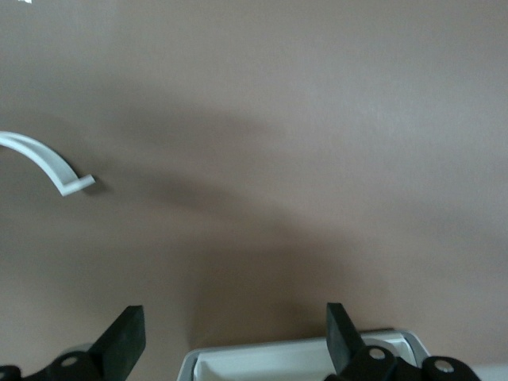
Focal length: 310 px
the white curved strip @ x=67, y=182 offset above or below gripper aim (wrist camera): Up by 6.0 centimeters.
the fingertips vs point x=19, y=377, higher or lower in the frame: Higher.
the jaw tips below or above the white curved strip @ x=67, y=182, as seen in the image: Below.
